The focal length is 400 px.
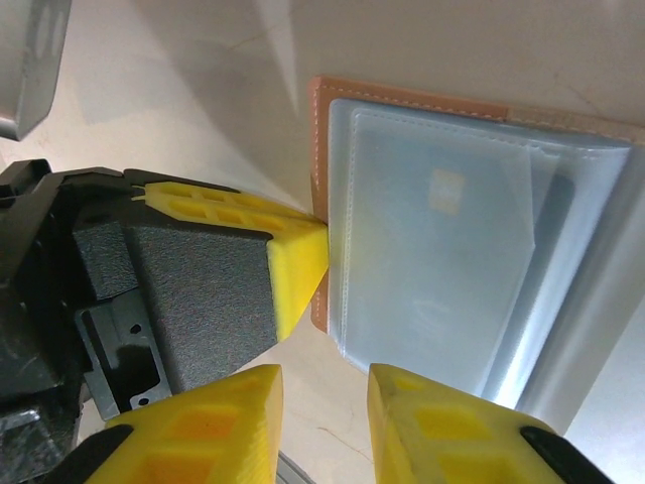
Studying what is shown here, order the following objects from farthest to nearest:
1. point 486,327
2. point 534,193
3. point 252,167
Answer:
point 252,167 > point 486,327 > point 534,193

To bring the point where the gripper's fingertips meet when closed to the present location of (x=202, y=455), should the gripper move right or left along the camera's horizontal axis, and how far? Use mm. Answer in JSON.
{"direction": "left", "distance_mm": 19}

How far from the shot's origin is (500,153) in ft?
0.27

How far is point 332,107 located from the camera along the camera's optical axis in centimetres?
11.5

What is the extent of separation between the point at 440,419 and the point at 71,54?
27.7 centimetres

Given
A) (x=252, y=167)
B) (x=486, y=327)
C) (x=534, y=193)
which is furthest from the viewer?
(x=252, y=167)

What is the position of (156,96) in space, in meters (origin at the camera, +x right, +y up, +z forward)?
(-0.079, 0.070, 0.189)

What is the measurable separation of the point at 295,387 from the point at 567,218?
175 mm

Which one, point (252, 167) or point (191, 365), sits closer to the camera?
point (191, 365)

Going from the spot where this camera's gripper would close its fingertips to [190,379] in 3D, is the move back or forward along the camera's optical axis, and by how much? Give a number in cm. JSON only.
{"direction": "forward", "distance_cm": 1.9}

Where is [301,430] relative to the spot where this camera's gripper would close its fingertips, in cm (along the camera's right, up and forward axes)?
(-1.3, -7.9, 14.2)

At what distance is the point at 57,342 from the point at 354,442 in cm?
16.1

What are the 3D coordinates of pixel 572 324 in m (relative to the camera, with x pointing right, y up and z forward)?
(0.058, -0.019, 0.090)

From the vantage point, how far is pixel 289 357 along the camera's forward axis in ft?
0.68

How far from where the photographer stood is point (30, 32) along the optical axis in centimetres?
7.9

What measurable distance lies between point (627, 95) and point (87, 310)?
5.01 inches

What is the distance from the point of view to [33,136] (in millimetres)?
357

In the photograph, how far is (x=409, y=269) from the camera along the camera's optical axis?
11.1 centimetres

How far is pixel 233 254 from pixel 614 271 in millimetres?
86

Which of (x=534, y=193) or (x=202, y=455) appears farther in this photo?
(x=534, y=193)

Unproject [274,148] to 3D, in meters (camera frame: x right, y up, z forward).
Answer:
(-0.017, 0.035, 0.149)

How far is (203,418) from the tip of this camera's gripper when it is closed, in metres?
0.03

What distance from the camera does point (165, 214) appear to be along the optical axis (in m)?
0.10

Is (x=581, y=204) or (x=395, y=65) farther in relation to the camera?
(x=395, y=65)

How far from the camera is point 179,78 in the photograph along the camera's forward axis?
171 mm

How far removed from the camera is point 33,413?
0.239ft

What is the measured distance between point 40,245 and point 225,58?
0.10 meters
